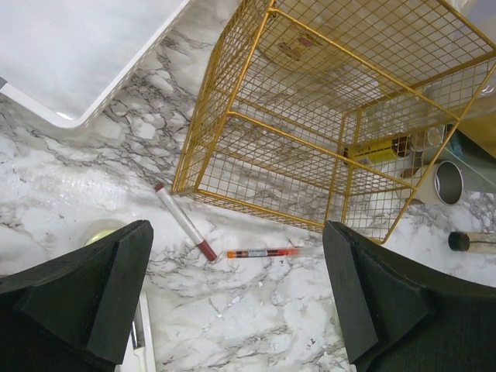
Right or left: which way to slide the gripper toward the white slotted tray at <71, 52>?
Left, judging by the image.

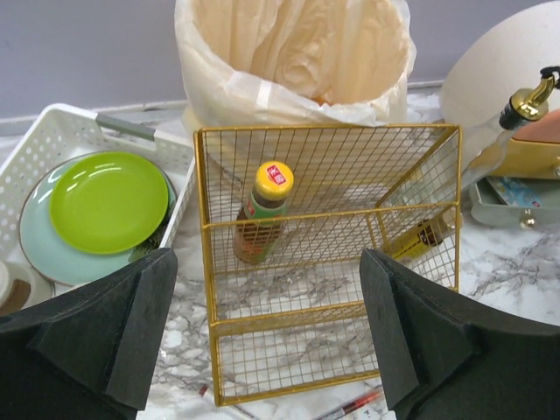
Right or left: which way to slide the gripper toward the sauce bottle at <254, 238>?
Left, judging by the image.

